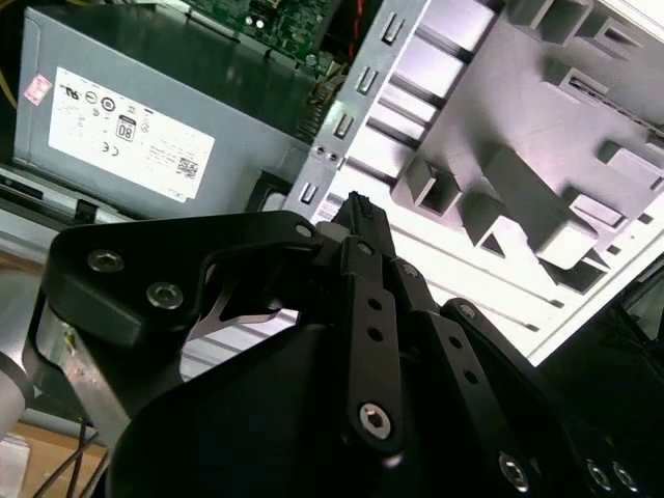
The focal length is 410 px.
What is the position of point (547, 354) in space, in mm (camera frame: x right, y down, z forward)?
(258, 129, 485)

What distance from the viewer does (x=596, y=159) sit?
353 mm

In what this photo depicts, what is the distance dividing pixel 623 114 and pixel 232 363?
1.267ft

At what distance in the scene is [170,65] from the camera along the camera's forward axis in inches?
7.94

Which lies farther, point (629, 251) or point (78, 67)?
point (629, 251)

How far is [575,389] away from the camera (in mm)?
1619

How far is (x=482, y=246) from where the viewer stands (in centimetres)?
36.3

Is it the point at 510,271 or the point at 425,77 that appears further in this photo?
the point at 510,271

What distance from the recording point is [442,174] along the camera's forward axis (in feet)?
1.175

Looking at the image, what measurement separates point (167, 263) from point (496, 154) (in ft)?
1.095

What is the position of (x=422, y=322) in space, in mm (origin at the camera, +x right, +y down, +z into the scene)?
(23, 19, 103)

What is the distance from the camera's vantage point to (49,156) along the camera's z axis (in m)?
0.212

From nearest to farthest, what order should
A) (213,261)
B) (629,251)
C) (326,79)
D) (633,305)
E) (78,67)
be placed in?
1. (213,261)
2. (78,67)
3. (326,79)
4. (629,251)
5. (633,305)

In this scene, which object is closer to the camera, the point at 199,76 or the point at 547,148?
the point at 199,76

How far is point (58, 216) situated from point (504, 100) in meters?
0.326

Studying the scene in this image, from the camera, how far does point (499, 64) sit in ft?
1.045

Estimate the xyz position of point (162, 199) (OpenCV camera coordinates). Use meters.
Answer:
(-0.092, -0.025, 0.223)

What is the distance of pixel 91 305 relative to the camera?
0.235ft

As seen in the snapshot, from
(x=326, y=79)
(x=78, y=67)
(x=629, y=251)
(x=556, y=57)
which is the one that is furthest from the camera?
(x=629, y=251)

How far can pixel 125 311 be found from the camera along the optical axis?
71mm

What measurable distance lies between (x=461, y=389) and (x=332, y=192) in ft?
1.041

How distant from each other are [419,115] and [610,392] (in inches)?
70.55

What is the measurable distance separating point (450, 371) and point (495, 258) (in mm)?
362
